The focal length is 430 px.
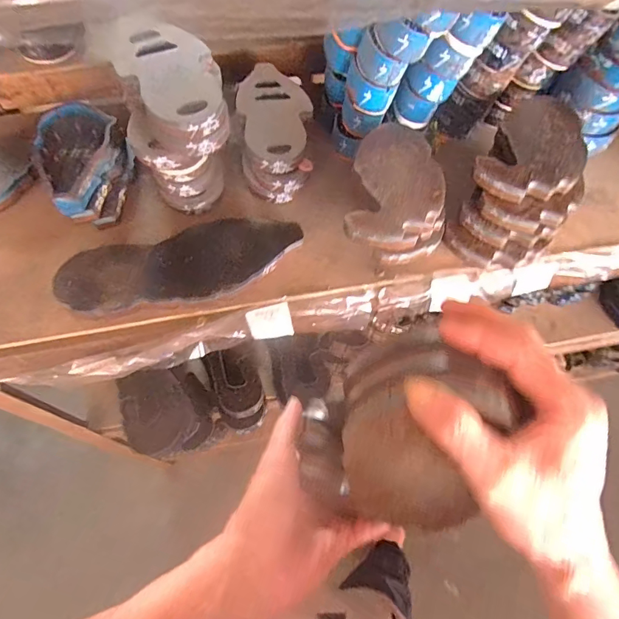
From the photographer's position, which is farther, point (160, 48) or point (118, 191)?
point (118, 191)

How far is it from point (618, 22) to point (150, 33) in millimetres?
560

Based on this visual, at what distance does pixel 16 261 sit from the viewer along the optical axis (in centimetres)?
52.0

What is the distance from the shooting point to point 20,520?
133.1 cm

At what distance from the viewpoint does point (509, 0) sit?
21.5 centimetres

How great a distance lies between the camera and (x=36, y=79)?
0.622m

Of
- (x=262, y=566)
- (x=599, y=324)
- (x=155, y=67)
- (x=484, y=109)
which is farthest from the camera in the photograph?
(x=599, y=324)

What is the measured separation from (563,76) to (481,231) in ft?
1.002

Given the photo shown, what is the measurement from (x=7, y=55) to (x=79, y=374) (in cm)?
47.2

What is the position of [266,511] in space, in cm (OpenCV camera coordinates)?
(-2.9, 13.7, 28.8)

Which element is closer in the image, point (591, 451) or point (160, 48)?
point (591, 451)

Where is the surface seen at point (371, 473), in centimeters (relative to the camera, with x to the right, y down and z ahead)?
(4.3, 11.2, 29.1)

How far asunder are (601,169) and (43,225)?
77.6cm

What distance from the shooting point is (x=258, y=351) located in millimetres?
800

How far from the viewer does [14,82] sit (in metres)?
0.620

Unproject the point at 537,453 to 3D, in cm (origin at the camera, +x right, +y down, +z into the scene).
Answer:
(11.5, 7.2, 21.4)

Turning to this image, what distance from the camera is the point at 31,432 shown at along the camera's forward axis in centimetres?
136.6

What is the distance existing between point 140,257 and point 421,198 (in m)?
0.327

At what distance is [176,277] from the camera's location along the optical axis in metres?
0.500

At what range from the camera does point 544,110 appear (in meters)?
0.556

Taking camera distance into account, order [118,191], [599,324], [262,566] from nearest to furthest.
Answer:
[262,566]
[118,191]
[599,324]

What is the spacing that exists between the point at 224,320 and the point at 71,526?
40.41 inches
